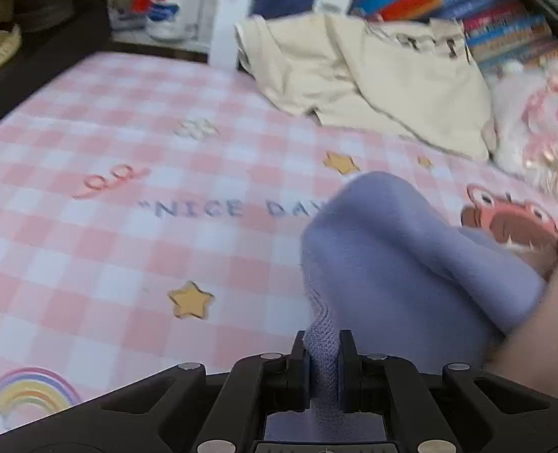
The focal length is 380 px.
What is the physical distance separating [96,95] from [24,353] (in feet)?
0.96

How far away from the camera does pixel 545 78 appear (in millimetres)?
369

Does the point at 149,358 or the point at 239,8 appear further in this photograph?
the point at 239,8

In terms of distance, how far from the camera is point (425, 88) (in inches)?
16.49

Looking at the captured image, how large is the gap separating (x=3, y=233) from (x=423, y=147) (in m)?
0.43

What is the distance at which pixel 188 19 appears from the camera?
0.48 meters

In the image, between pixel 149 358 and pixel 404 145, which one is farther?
pixel 404 145

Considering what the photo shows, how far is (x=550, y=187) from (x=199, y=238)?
1.495 ft

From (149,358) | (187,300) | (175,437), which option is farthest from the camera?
(187,300)

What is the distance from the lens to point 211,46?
441mm

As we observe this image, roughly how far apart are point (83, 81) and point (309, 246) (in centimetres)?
36.4

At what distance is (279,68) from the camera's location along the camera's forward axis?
40.3 cm

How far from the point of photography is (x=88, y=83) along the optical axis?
0.38 meters

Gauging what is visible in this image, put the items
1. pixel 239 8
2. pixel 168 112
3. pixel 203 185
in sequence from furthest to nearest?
1. pixel 239 8
2. pixel 168 112
3. pixel 203 185

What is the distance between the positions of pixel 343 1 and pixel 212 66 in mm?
184

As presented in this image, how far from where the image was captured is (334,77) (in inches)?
16.14

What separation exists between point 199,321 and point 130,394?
0.13 metres

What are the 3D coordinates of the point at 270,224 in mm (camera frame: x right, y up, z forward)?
(-6, 1, 273)

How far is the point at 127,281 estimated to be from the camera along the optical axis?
8.49 inches

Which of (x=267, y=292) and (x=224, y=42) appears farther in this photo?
(x=224, y=42)

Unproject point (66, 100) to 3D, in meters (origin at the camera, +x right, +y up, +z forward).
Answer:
(-0.234, 0.137, 0.347)

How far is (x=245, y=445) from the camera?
0.198 ft

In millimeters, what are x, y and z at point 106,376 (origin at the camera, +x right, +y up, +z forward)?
(-92, -76, 172)
